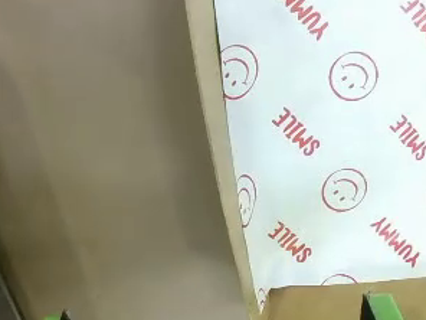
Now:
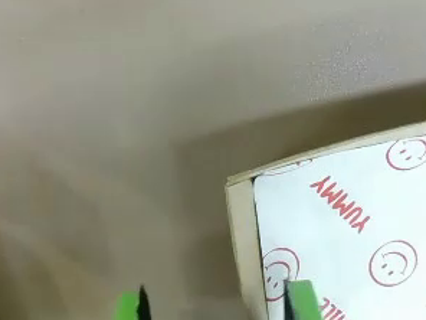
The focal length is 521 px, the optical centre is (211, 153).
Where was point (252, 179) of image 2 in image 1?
out of view
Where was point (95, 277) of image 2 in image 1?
[57, 82]
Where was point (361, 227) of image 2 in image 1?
[320, 33]
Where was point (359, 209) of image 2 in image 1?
[317, 15]
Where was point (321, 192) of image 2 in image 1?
out of view
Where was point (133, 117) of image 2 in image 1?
out of view
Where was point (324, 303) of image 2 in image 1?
[285, 113]
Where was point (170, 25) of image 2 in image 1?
out of view
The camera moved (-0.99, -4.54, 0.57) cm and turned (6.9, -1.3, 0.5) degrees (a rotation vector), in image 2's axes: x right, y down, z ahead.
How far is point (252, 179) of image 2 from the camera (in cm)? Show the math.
Same point in image 1: out of view, so can't triangulate
Depth: about 16.2 cm
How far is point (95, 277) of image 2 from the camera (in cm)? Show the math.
Same point in image 1: (57, 82)
Lens distortion: too large to triangulate
Depth: about 17.3 cm
